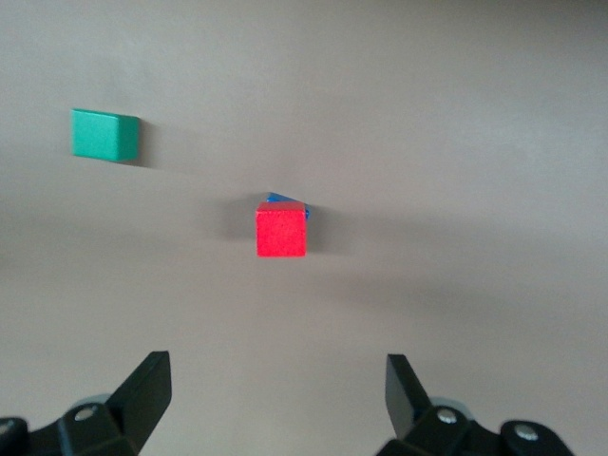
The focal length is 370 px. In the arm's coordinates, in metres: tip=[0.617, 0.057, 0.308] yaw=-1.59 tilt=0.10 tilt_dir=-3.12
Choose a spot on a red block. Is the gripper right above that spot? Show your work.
Red block: pixel (279, 220)
Spot straight below the gripper: (292, 243)
Offset right in the picture ≈ -0.012 m
Offset up in the picture ≈ 0.023 m
Picture right, in the arm's axes = (cos(yaw), sin(yaw)) = (cos(-1.59), sin(-1.59)) = (-0.019, -1.000)
Picture up, in the arm's axes = (-sin(yaw), cos(yaw)) = (1.000, -0.019)
Move = offset right × picture right + offset up × picture up = -0.012 × (-0.019, -1.000) + 0.023 × (1.000, -0.019) = (0.023, 0.012) m
Target = tip + move = (0.617, 0.057) + (0.023, 0.012) = (0.640, 0.069) m
Length of the move = √(0.023² + 0.012²) = 0.026 m
Lined up (within 0.02 m)? 0.026 ≥ 0.02, so no
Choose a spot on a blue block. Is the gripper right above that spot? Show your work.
Blue block: pixel (273, 197)
Spot straight below the gripper: (292, 243)
Offset right in the picture ≈ -0.025 m
Offset up in the picture ≈ 0.037 m
Picture right, in the arm's axes = (cos(yaw), sin(yaw)) = (cos(-1.59), sin(-1.59)) = (-0.019, -1.000)
Picture up, in the arm's axes = (-sin(yaw), cos(yaw)) = (1.000, -0.019)
Move = offset right × picture right + offset up × picture up = -0.025 × (-0.019, -1.000) + 0.037 × (1.000, -0.019) = (0.037, 0.024) m
Target = tip + move = (0.617, 0.057) + (0.037, 0.024) = (0.654, 0.081) m
Length of the move = √(0.037² + 0.024²) = 0.044 m
Lined up (within 0.02 m)? 0.044 ≥ 0.02, so no
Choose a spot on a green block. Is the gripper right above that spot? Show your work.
Green block: pixel (102, 135)
Spot straight below the gripper: (292, 243)
Offset right in the picture ≈ -0.201 m
Offset up in the picture ≈ 0.109 m
Picture right, in the arm's axes = (cos(yaw), sin(yaw)) = (cos(-1.59), sin(-1.59)) = (-0.019, -1.000)
Picture up, in the arm's axes = (-sin(yaw), cos(yaw)) = (1.000, -0.019)
Move = offset right × picture right + offset up × picture up = -0.201 × (-0.019, -1.000) + 0.109 × (1.000, -0.019) = (0.113, 0.199) m
Target = tip + move = (0.617, 0.057) + (0.113, 0.199) = (0.730, 0.256) m
Length of the move = √(0.113² + 0.199²) = 0.229 m
Lined up (within 0.02 m)? 0.229 ≥ 0.02, so no
